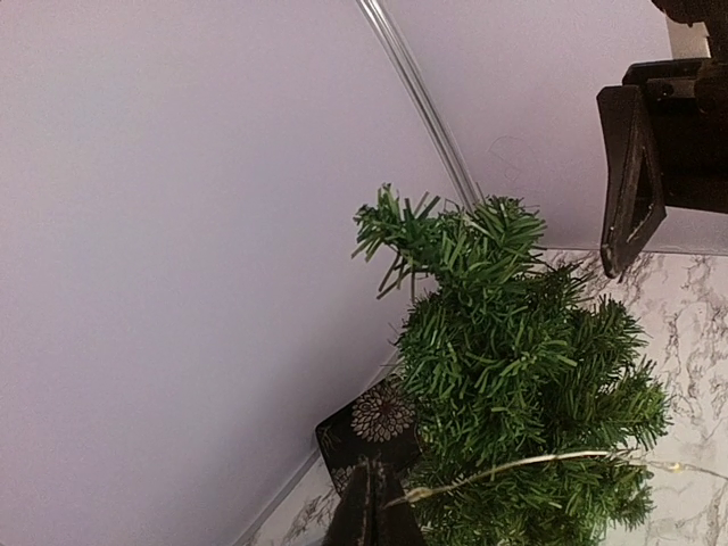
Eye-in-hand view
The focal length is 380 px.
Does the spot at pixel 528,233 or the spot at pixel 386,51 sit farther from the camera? The spot at pixel 386,51
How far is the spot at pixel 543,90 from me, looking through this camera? 62.6 cm
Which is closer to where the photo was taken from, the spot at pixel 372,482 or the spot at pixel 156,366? The spot at pixel 372,482
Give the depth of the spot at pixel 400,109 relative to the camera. 78.6 cm
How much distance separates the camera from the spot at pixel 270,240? 61.7 cm
